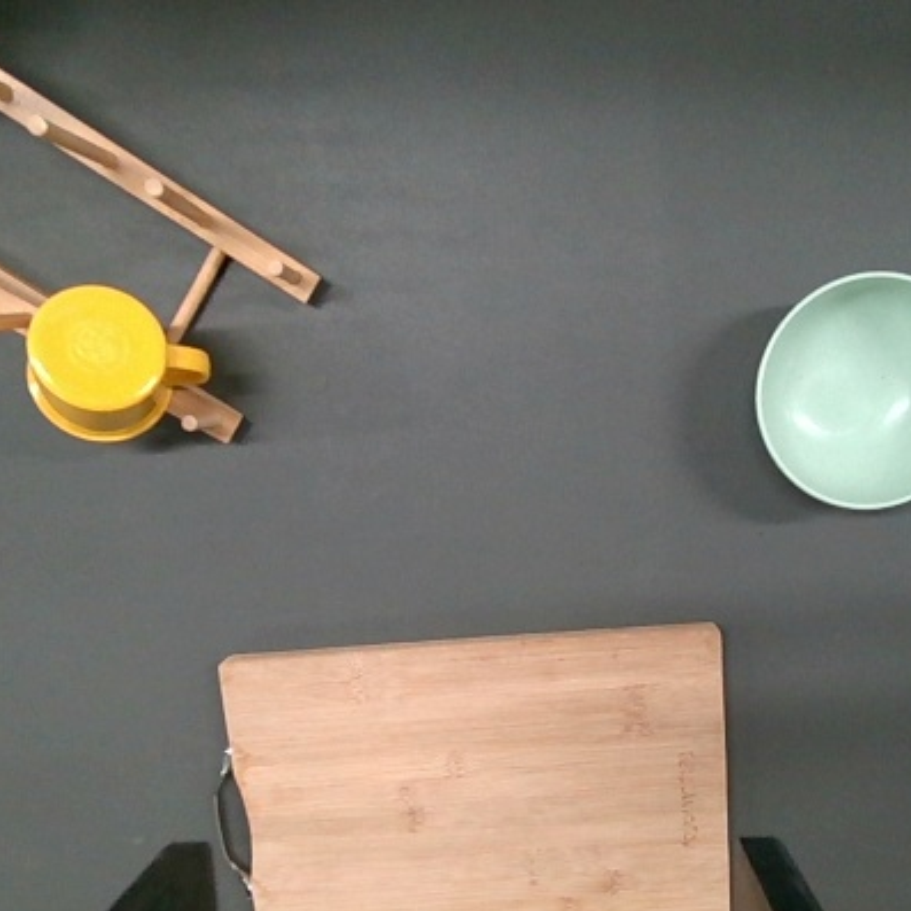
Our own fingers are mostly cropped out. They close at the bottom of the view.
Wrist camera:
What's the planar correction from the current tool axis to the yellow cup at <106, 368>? left by 21.3 centimeters, up by 13.6 centimeters
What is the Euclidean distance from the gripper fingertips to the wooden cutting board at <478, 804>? ~45.0 centimeters
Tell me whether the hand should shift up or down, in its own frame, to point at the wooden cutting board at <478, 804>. down
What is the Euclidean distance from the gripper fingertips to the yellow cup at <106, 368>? ~39.9 centimeters
